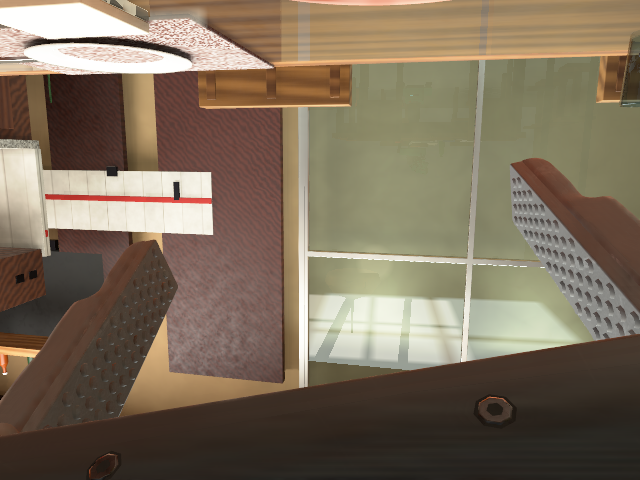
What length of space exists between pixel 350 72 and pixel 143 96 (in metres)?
2.675

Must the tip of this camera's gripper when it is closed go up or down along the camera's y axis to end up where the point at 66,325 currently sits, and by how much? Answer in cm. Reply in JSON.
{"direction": "down", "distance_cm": 2.5}

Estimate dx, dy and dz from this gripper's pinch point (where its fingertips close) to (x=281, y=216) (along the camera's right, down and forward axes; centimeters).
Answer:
(-26.7, -15.7, 313.6)

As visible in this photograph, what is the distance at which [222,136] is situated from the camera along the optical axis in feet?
10.718

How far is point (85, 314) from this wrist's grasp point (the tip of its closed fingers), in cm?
7.3

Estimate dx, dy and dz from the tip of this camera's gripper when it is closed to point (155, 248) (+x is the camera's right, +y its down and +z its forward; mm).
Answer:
(-56, 6, 0)

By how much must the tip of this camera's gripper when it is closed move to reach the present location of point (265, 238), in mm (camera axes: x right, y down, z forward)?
(-381, -7, 3178)

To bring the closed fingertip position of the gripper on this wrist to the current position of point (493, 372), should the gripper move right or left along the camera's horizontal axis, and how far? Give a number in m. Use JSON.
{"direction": "right", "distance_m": 0.019}

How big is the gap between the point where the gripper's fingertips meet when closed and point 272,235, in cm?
318.1

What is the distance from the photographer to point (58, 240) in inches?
144.63

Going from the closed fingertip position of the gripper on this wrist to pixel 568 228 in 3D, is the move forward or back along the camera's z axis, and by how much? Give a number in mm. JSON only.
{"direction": "back", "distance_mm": 47}

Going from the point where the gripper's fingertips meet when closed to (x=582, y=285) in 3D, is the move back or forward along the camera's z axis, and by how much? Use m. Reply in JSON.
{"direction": "back", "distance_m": 0.049}

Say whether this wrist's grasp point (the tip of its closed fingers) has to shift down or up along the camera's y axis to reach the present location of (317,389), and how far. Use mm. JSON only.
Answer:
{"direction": "down", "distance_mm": 24}

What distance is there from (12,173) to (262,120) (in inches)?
62.39

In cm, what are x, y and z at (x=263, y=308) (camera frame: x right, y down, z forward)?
(-40.3, 48.8, 342.5)

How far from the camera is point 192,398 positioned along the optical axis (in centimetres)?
388.5

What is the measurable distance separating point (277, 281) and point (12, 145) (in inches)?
70.47

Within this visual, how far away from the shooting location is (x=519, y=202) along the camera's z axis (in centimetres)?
13.8

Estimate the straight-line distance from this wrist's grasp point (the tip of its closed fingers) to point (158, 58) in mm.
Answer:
816

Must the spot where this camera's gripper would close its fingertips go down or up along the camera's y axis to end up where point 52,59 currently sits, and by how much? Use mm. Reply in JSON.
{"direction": "up", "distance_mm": 304}
